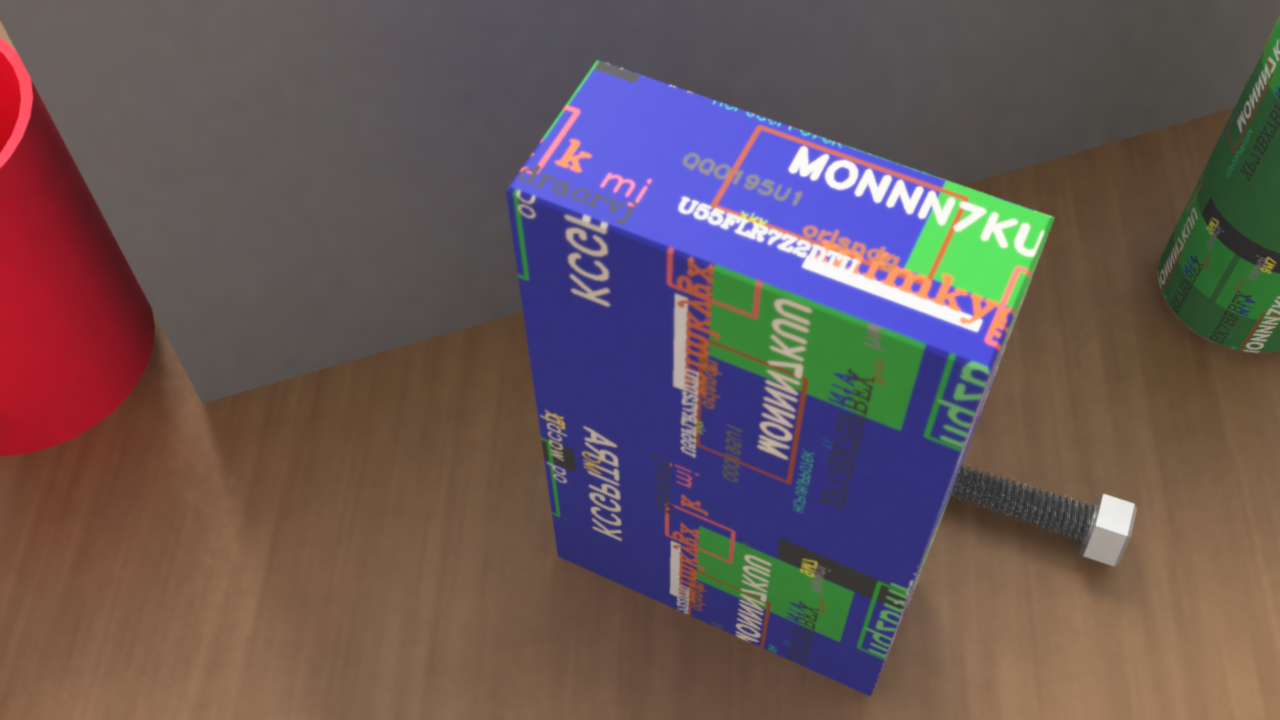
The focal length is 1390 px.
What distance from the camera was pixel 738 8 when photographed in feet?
1.241

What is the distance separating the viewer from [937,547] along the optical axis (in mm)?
409

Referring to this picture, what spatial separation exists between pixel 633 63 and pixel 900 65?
0.090m

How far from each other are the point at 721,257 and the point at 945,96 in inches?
8.22

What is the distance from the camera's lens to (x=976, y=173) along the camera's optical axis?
0.482m

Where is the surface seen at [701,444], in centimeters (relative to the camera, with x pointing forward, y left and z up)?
(31.4, -1.4, -1.9)

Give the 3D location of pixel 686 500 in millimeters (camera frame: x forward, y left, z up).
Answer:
(340, -11, -34)

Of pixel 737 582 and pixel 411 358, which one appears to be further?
pixel 411 358

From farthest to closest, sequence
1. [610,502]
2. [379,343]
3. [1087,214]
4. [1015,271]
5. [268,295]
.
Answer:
[1087,214], [379,343], [268,295], [610,502], [1015,271]

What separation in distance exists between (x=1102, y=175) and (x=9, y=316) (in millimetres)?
355

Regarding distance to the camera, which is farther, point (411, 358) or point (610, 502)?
point (411, 358)

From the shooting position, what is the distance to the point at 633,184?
0.269 m

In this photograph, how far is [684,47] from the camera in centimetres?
38.3

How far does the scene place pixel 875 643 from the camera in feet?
1.166

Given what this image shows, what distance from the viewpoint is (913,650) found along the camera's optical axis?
0.392 meters

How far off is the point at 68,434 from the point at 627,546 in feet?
0.601

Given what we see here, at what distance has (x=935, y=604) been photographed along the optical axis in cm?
39.9
